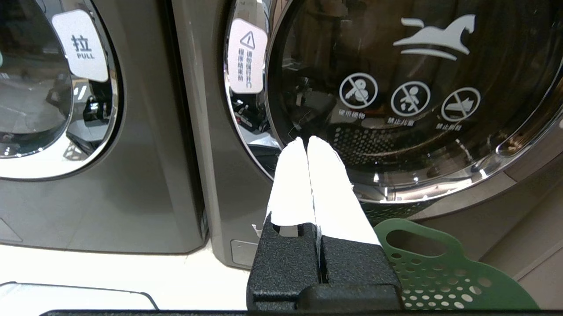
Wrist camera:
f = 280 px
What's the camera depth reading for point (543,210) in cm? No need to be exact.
Relative to the camera, point (543,210) sits at a depth of 56 cm.

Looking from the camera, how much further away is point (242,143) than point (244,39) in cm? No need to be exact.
Depth-wise, point (242,143) exceeds point (244,39) by 12 cm.

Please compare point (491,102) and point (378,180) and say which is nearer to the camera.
Comparing how far point (491,102) and point (378,180) are from the camera, the nearer is point (491,102).

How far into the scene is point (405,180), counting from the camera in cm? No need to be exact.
The estimated depth of point (405,180) from the camera is 51 cm.

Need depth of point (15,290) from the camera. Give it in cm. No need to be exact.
From the viewpoint of this photo, point (15,290) is 45 cm away.

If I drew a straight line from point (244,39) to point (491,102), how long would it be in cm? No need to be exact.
Taking depth into account, point (244,39) and point (491,102) are 36 cm apart.

